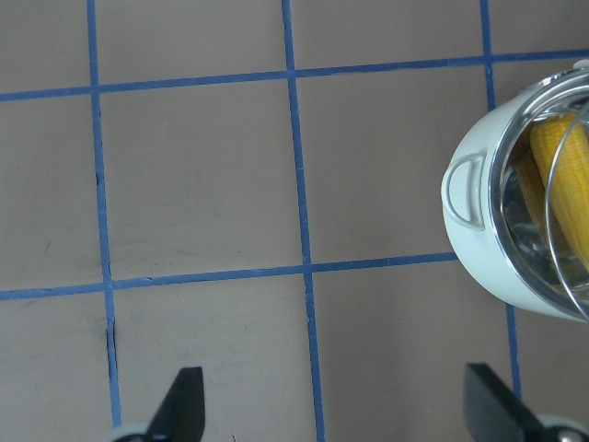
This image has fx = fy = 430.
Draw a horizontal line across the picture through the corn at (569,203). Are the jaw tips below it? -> yes
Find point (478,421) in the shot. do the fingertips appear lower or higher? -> higher
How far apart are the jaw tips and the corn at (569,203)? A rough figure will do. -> 38 cm
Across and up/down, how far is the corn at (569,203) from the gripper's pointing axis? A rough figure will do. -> right 26 cm; up 5 cm
